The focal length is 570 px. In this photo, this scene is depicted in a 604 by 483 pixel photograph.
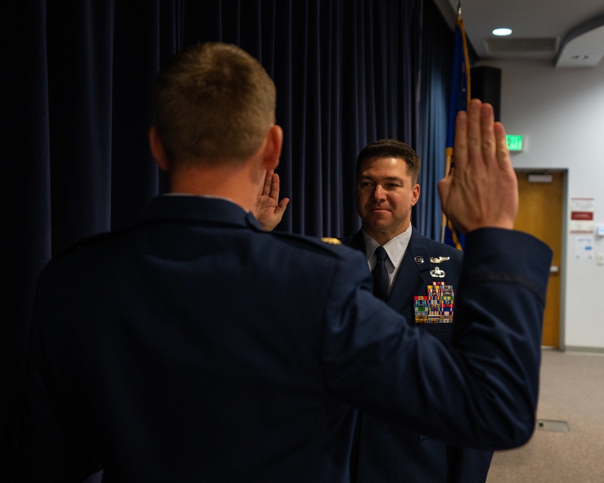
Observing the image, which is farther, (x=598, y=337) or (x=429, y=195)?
(x=598, y=337)

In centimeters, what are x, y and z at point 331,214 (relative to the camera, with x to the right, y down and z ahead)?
(17, -16, 329)

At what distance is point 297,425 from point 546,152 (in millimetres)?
7417

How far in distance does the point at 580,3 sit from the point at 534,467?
408 centimetres

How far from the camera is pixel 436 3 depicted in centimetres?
545

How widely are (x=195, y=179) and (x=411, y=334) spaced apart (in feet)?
1.17

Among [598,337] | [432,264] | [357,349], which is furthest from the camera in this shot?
[598,337]

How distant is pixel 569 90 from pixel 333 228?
5.45 m

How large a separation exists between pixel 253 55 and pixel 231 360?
1.81m

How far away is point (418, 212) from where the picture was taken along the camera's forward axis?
195 inches

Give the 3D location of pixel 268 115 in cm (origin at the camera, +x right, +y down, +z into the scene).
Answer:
(-5, -18, 80)

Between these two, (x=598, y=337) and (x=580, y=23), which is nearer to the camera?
(x=580, y=23)

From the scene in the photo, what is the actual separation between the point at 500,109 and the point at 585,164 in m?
1.30

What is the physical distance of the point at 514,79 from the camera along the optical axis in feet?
24.2

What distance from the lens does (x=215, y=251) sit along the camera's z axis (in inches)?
29.2

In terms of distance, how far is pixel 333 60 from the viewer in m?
3.19

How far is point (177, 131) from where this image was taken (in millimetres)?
760

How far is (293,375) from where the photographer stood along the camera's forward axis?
0.71 meters

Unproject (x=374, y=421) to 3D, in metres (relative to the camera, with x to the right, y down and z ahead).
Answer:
(0.21, 0.52, 1.62)

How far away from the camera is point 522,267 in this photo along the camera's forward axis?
29.1 inches

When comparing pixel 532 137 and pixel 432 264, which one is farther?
pixel 532 137

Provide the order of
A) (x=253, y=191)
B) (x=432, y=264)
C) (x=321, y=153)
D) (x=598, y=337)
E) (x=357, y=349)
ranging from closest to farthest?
(x=357, y=349)
(x=253, y=191)
(x=432, y=264)
(x=321, y=153)
(x=598, y=337)

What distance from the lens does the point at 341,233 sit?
340 centimetres
